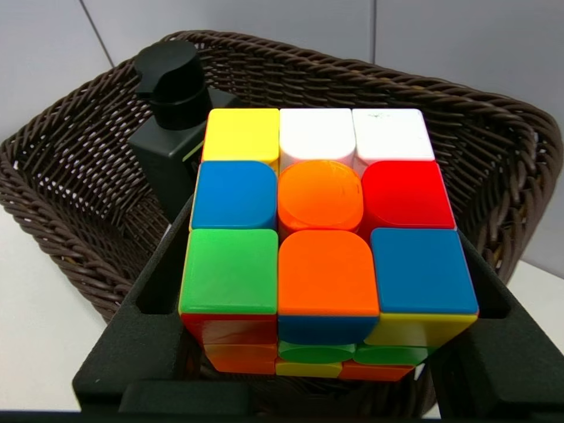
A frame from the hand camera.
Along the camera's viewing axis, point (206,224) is 79mm out.
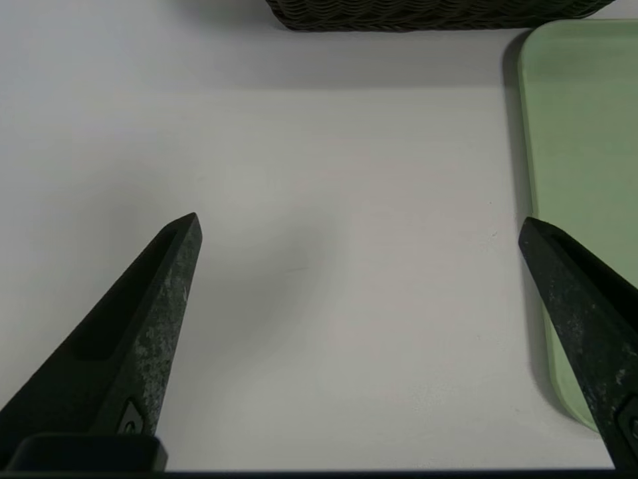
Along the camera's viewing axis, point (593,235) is 264mm out.
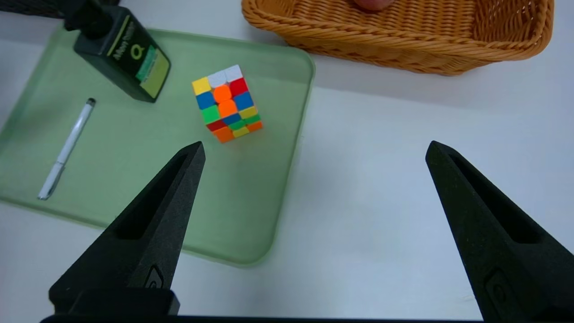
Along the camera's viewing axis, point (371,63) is 365mm out.
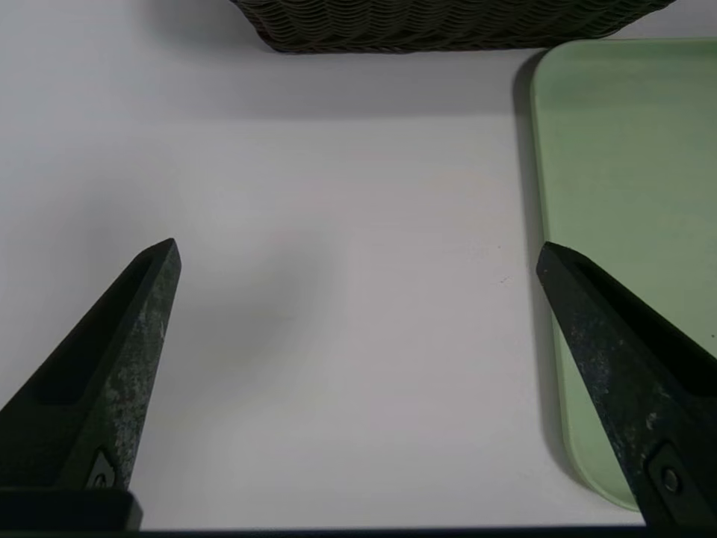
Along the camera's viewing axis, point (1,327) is 266mm out.
